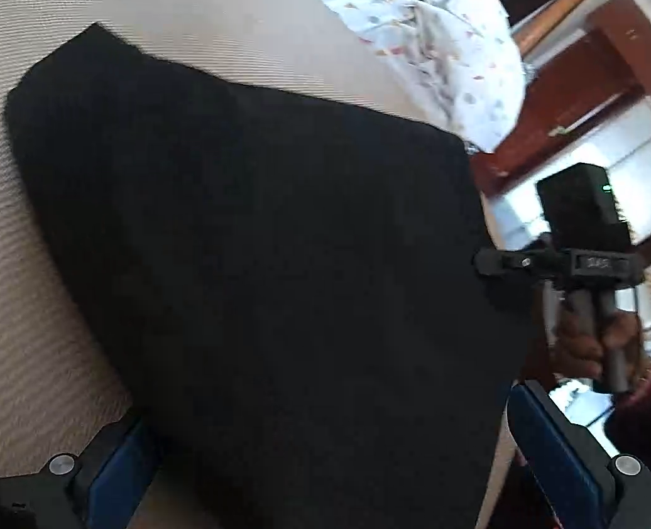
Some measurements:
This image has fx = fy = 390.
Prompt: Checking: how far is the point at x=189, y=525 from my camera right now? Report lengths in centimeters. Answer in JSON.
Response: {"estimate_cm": 9.0}

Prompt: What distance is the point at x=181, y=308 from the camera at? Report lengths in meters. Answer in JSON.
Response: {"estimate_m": 0.116}

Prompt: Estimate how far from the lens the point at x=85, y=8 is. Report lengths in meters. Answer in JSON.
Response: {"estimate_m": 0.162}

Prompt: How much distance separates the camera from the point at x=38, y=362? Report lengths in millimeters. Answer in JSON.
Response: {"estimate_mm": 85}

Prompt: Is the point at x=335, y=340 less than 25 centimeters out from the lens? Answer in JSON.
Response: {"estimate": true}

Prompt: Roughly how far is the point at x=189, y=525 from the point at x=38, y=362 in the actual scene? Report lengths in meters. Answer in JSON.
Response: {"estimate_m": 0.064}

